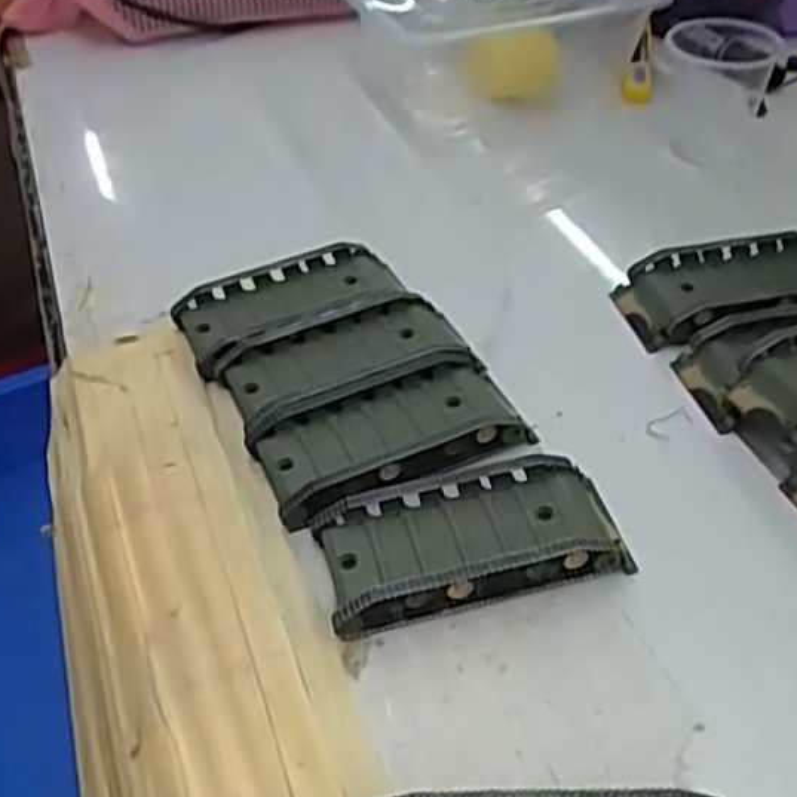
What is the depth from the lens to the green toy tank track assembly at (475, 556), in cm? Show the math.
Edges: (329, 573), (606, 507)
Physical size across the view ≈ 9.3 cm
Apparent size = √((606 - 329)² + (573 - 507)²) = 285 px
Focal length ≈ 970 px
Depth = focal length · physical size / apparent size = 970 · 9.3 / 285 = 31.7 cm
